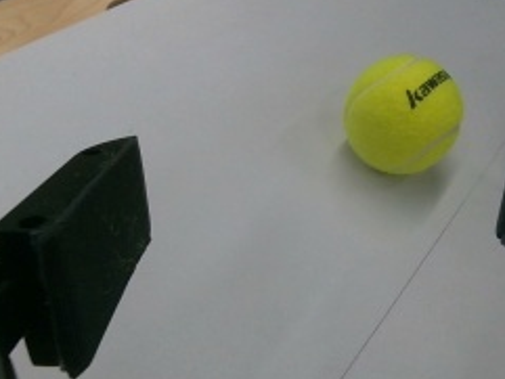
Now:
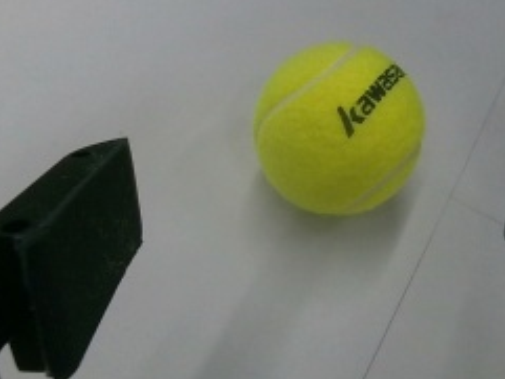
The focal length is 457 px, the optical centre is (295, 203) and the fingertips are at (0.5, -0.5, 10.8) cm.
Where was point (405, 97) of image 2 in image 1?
[450, 90]
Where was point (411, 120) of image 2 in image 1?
[454, 105]
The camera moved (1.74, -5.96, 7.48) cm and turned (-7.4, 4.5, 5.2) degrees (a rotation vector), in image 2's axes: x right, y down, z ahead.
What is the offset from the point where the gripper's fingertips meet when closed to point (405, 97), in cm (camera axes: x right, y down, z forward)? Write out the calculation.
Match in image 1: (450, 90)
Lens distortion: small
Corrected for the turn = (450, 90) rotated by (7.4, -4.5, -5.2) degrees = (403, 16)
Parallax in y = 16 − 97 = -81 px
Pixels from centre = 16 − 203 = -187 px
Depth = (focal length × move down − pixels from centre × move ahead) / parallax = (457 × (-5.96) − (-187) × 7.48) / (-81) = (-2723.72 − (-1398.76)) / (-81) = -1324.96 / (-81) = 16.4 cm
Right of the camera = (x − centre x) × depth / focal length = (405 − 295) × 16.4 / 457 = 3.9 cm
Down from the camera = (y − centre y) × depth / focal length = (97 − 203) × 16.4 / 457 = -3.8 cm
From the fingertips = (right, down, depth) − fingertips = (3.9, -3.8, 16.4) − (0.5, -0.5, 10.8) = (3.4, -3.3, 5.6) cm
Is that point where the fingertips would close? no
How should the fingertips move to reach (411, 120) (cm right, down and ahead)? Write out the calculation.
Match in image 1: (454, 105)
Lens distortion: small
Corrected for the turn = (454, 105) rotated by (7.4, -4.5, -5.2) degrees = (408, 31)
Parallax in y = 31 − 120 = -89 px
Pixels from centre = 31 − 203 = -172 px
Depth = (focal length × move down − pixels from centre × move ahead) / parallax = (457 × (-5.96) − (-172) × 7.48) / (-89) = (-2723.72 − (-1286.56)) / (-89) = -1437.16 / (-89) = 16.1 cm
Right of the camera = (x − centre x) × depth / focal length = (411 − 295) × 16.1 / 457 = 4.1 cm
Down from the camera = (y − centre y) × depth / focal length = (120 − 203) × 16.1 / 457 = -2.9 cm
From the fingertips = (right, down, depth) − fingertips = (4.1, -2.9, 16.1) − (0.5, -0.5, 10.8) = (3.6, -2.4, 5.3) cm
Is that point where the fingertips would close? no
